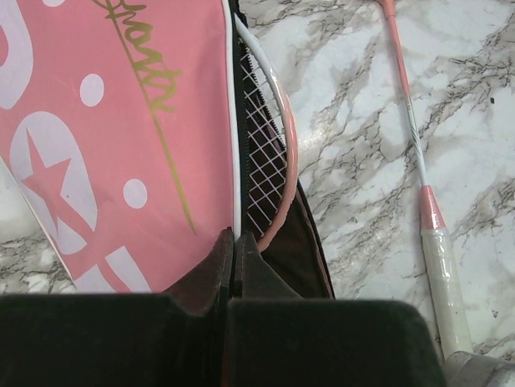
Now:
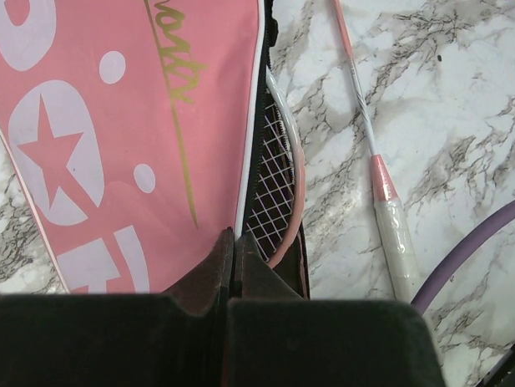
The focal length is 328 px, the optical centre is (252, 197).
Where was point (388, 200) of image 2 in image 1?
[436, 228]
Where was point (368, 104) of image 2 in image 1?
[421, 137]
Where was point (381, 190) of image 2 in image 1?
[429, 218]
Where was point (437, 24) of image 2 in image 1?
[491, 69]
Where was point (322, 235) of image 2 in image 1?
[369, 256]
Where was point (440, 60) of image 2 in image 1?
[492, 102]
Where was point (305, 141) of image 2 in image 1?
[359, 167]
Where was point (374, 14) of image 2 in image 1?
[431, 57]
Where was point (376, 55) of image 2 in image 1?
[430, 94]
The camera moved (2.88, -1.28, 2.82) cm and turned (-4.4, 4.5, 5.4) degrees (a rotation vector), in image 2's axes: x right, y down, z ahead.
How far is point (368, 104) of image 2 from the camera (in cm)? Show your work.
Match in image 1: (421, 137)
Lens distortion: small
With the camera's turn undone = (421, 137) rotated by (4.4, -4.5, -5.4) degrees = (385, 99)
Parallax in x = 385 − 368 = 17 px
Pixels from centre = 385 − 252 = 133 px
Depth = (focal length × move right − pixels from centre × move ahead) ÷ parallax = (328 × 2.88 − 133 × 2.82) ÷ 17 = (944.64 − 375.06) ÷ 17 = 569.58 ÷ 17 = 33.5 cm
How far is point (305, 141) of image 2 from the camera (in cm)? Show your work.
Match in image 1: (359, 167)
Lens distortion: small
With the camera's turn undone = (359, 167) rotated by (4.4, -4.5, -5.4) degrees = (328, 134)
Parallax in x = 328 − 305 = 23 px
Pixels from centre = 328 − 252 = 76 px
Depth = (focal length × move right − pixels from centre × move ahead) ÷ parallax = (328 × 2.88 − 76 × 2.82) ÷ 23 = (944.64 − 214.32) ÷ 23 = 730.32 ÷ 23 = 31.8 cm
